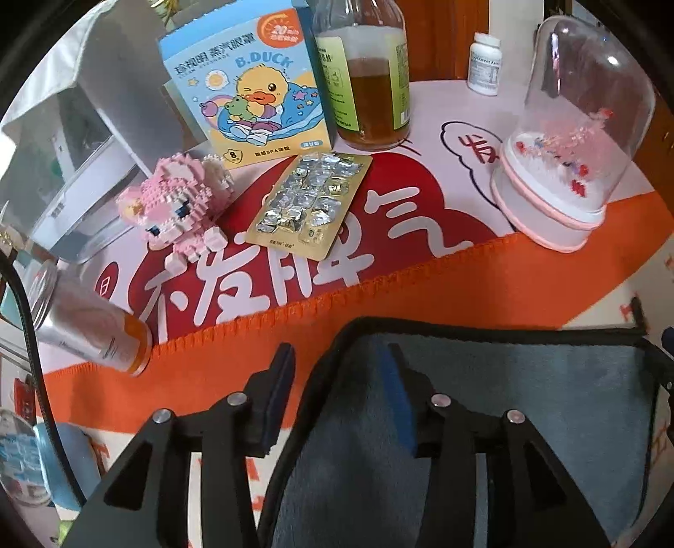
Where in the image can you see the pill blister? <308, 211>
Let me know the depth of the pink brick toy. 15.6 cm.
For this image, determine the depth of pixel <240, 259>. 19.2 cm.
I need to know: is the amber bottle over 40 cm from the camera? No.
